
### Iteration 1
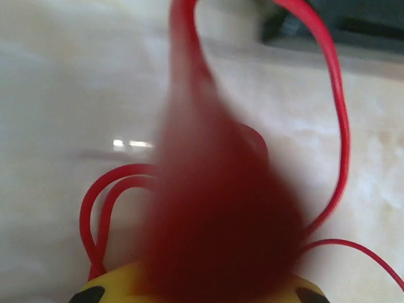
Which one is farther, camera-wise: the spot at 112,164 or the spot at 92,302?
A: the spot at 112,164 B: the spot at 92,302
A


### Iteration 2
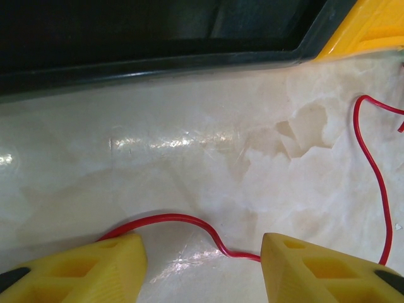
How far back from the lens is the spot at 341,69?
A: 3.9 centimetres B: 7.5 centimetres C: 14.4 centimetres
C

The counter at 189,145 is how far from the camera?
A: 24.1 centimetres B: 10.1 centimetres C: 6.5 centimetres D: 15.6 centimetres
B

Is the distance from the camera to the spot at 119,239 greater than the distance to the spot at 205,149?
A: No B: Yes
A


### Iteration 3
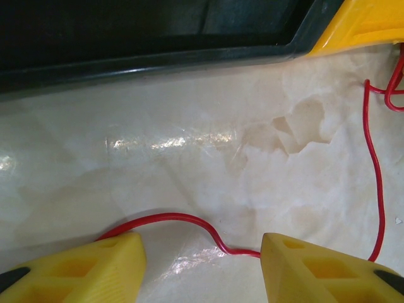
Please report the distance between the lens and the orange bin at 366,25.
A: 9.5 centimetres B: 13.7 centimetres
A

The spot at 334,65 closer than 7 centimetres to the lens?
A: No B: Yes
A

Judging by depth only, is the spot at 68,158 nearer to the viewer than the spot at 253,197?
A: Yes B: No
A

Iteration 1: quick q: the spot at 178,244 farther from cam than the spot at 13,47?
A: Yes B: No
A

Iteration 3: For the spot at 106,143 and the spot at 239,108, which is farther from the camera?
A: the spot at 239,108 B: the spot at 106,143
A

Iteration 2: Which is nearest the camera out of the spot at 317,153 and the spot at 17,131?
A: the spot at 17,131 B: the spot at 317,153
A

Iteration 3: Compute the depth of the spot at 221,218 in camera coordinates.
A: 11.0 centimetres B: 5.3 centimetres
A

